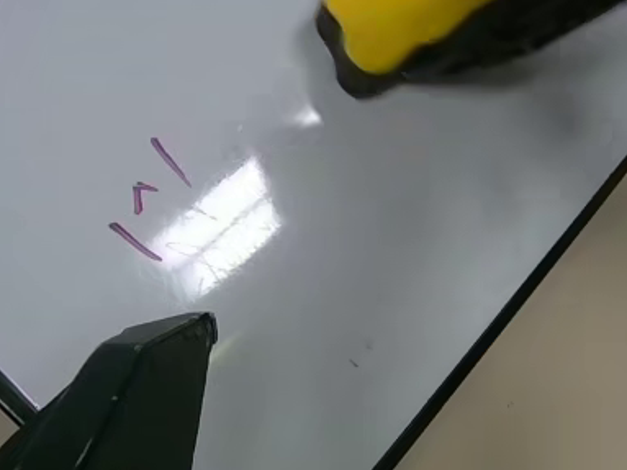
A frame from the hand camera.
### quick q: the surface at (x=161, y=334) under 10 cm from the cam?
Yes.

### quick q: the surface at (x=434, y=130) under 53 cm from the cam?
Yes.

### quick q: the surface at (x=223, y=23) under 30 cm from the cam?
Yes.

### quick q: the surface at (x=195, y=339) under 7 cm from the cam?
No.

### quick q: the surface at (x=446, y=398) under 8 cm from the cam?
No.

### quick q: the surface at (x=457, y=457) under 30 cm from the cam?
Yes.

